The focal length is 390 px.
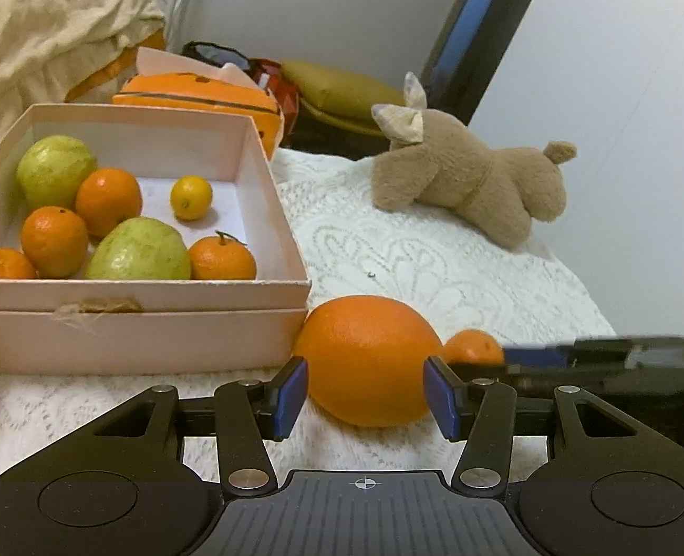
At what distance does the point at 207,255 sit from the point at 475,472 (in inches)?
7.34

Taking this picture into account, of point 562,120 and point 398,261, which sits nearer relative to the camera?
point 398,261

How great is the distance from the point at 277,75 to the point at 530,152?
1327mm

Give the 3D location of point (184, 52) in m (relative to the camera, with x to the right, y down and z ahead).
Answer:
(-0.663, -0.916, 1.329)

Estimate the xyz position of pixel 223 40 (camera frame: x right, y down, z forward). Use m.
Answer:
(-0.536, -1.038, 1.444)

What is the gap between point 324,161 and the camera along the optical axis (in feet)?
1.394

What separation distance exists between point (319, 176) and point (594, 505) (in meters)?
0.375

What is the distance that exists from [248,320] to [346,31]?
1804 mm

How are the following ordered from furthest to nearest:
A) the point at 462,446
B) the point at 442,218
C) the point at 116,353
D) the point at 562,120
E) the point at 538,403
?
the point at 562,120 > the point at 442,218 > the point at 462,446 > the point at 116,353 > the point at 538,403

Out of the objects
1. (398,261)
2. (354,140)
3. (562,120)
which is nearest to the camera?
(398,261)

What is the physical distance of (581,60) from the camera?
613mm

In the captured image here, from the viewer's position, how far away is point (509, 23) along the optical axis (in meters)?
2.302

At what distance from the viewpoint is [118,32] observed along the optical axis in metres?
0.413

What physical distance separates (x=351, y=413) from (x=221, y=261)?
10.7 centimetres

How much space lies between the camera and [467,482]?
0.060 meters

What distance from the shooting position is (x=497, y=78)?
2.808 feet

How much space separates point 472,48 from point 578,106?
258.0cm

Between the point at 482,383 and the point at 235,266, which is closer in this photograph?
the point at 482,383

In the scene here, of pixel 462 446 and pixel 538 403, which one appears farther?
pixel 462 446

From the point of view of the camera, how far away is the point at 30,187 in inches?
7.47

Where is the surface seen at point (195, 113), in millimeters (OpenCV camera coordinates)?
(-117, -128, 275)

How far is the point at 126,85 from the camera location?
0.881 feet

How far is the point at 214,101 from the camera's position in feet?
0.950
